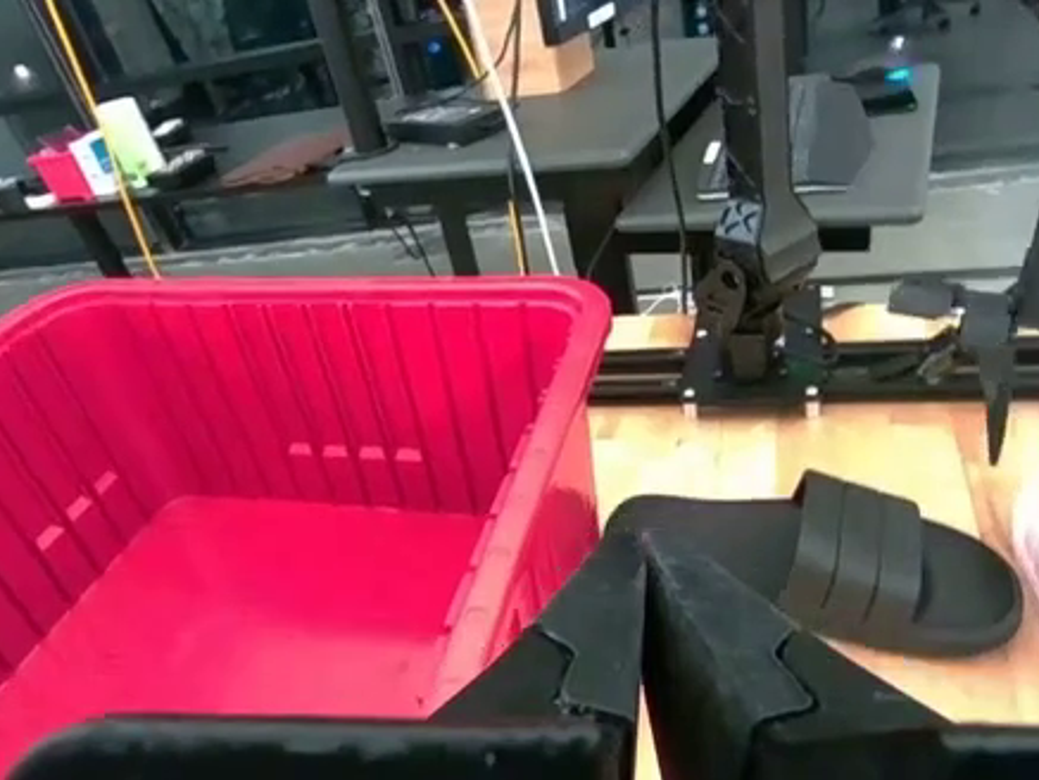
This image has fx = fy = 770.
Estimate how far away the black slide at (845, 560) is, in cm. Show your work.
True size ≈ 25.2 cm
Opposite edges: (643, 497), (1022, 616)
Size in pixels = √((1022 - 643)² + (616 - 497)²) = 397 px
Distance from the camera = focal length · true size / size in pixels = 770 · 25.2 / 397 = 48.9 cm
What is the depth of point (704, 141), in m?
1.113
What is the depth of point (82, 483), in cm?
60.3
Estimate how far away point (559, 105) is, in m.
1.192
